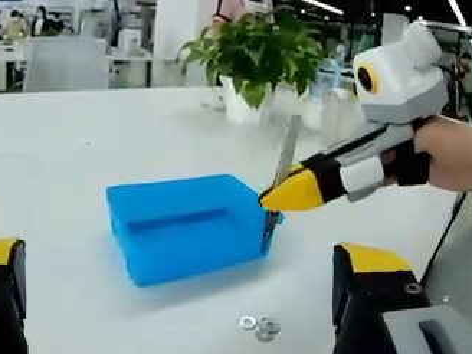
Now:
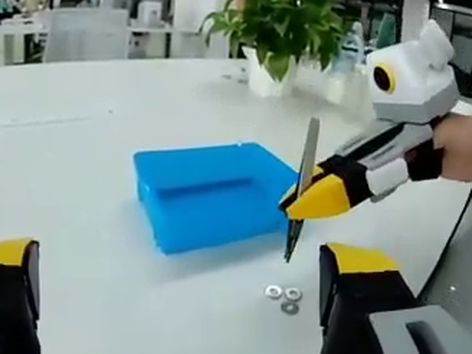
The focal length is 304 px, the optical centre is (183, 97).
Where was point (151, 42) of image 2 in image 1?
[132, 71]
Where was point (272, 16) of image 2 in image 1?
[247, 44]
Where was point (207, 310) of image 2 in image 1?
[182, 340]
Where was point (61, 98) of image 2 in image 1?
[39, 129]
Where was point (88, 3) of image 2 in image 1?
[69, 31]
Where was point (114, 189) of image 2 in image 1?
[89, 222]
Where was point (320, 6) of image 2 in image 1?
[295, 32]
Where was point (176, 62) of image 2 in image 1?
[154, 91]
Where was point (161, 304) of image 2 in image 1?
[136, 335]
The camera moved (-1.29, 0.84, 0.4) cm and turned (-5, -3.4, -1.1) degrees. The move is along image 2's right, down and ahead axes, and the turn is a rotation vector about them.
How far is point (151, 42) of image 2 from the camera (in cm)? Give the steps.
Match in image 1: (132, 71)
Lens distortion: small
Corrected for the turn = (132, 71) rotated by (5, 3.4, 1.1) degrees = (151, 44)
Disparity in y = 44 - 42 = 2 px, too small to triangulate
Depth ≈ 389.1 cm
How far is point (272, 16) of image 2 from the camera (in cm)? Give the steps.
Match in image 1: (247, 44)
Lens distortion: too large to triangulate
Depth ≈ 71.3 cm
